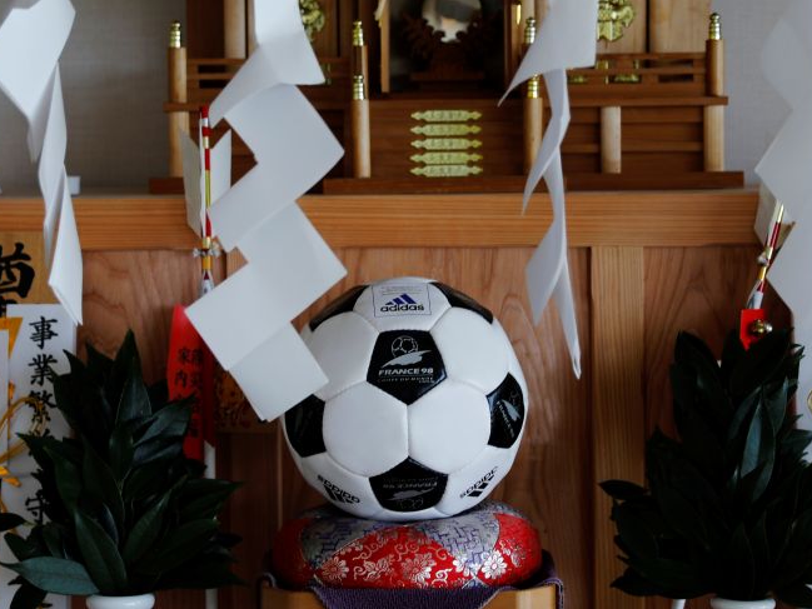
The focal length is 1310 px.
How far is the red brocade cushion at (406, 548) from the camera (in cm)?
128.7
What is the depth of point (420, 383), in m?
1.267
